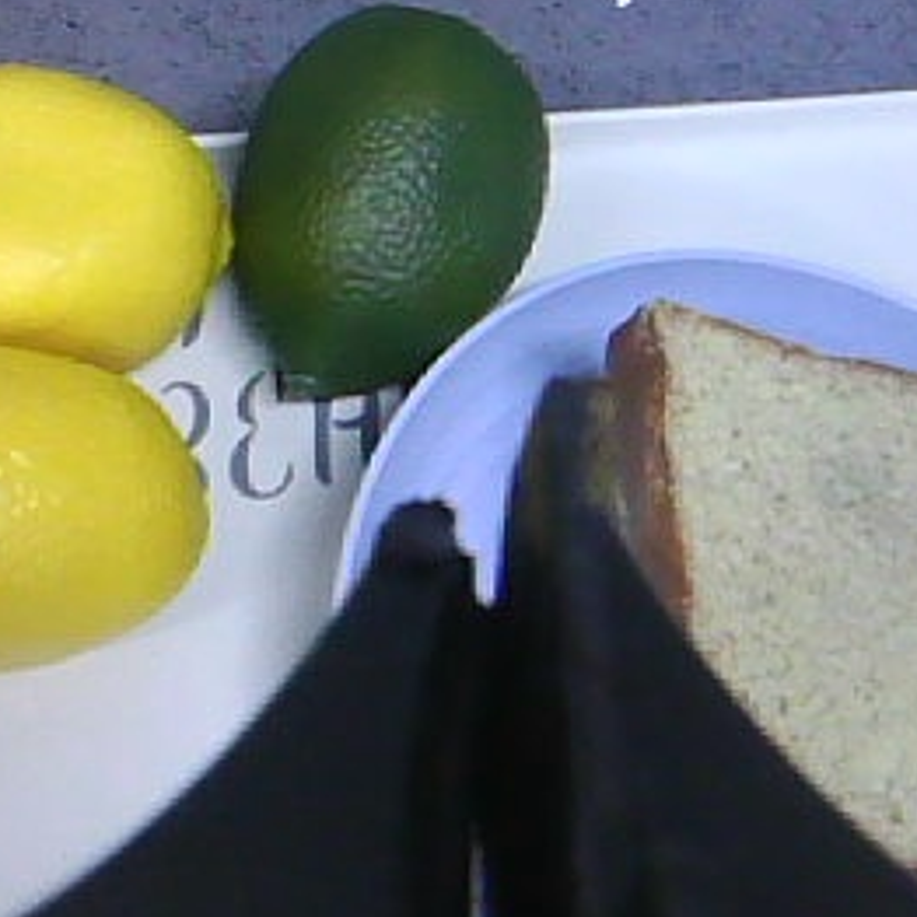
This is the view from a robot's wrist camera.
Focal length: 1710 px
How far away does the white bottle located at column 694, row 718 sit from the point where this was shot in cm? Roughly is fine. The camera can't see the white bottle from here.
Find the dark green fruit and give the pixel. column 393, row 187
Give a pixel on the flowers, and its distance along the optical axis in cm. I can't spot any flowers.
